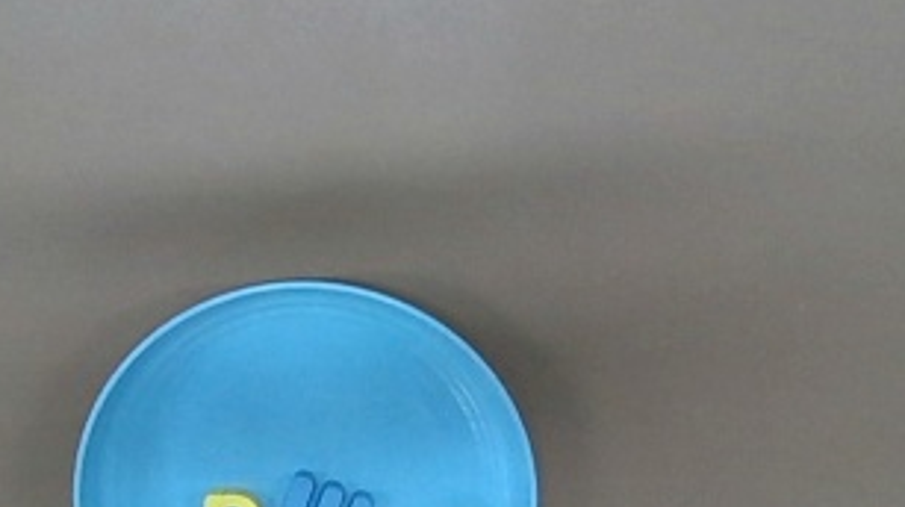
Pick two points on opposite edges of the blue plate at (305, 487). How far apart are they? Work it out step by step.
True size ≈ 19.9 cm
Opposite edges: (75, 499), (535, 499)
Apparent size = 535 - 75 = 460 px
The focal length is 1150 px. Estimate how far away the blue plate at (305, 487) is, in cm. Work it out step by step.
Depth = focal length · true size / apparent size = 1150 · 19.9 / 460 = 49.8 cm
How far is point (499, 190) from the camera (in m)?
0.493
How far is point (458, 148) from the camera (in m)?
0.490
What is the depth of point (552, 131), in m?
0.489
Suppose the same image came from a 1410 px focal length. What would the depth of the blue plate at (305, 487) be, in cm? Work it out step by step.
Depth = focal length · true size / apparent size = 1410 · 19.9 / 460 = 61.0 cm
